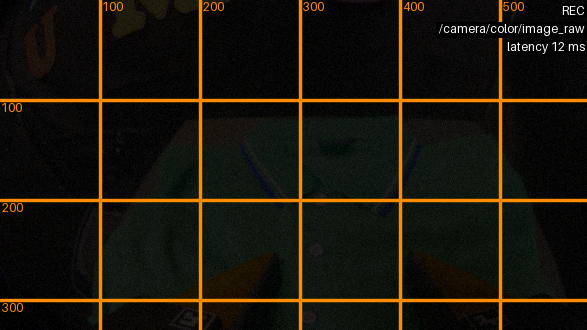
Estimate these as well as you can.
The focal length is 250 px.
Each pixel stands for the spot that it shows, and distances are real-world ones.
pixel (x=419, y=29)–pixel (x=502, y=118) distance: 31.5 cm
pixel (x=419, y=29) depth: 42.0 cm
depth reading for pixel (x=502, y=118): 43.4 cm
